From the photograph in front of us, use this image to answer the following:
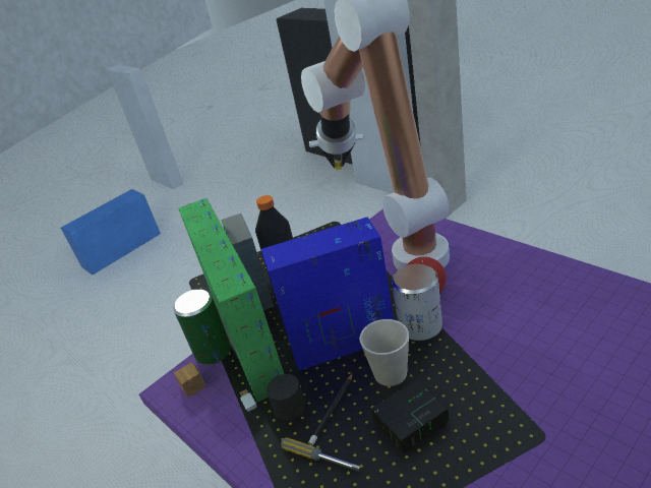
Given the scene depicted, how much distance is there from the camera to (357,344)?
3.108 ft

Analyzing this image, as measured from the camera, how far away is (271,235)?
1038mm

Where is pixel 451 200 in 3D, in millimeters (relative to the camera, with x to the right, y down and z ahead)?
(509, -175, 2327)

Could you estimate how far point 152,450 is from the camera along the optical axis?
5.443ft

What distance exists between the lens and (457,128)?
2.202 metres

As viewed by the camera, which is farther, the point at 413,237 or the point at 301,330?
the point at 413,237

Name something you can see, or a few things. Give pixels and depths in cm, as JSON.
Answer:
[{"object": "can", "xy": [202, 326], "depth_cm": 94.4}, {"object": "pencil", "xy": [330, 411], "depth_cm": 85.7}, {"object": "screwdriver", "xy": [313, 452], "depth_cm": 79.4}]

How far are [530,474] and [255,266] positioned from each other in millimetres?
552

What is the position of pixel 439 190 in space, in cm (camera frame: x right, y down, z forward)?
(20.5, -9.6, 102.9)

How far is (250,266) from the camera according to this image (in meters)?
1.029

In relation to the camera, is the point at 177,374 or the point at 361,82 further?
the point at 361,82

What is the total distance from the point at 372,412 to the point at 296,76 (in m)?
2.274

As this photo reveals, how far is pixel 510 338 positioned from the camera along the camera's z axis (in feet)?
3.017

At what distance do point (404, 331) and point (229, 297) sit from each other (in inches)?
10.65

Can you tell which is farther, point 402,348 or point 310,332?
point 310,332

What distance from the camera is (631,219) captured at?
83.44 inches

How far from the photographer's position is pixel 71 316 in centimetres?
226.7

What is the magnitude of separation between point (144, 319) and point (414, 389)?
1.560m
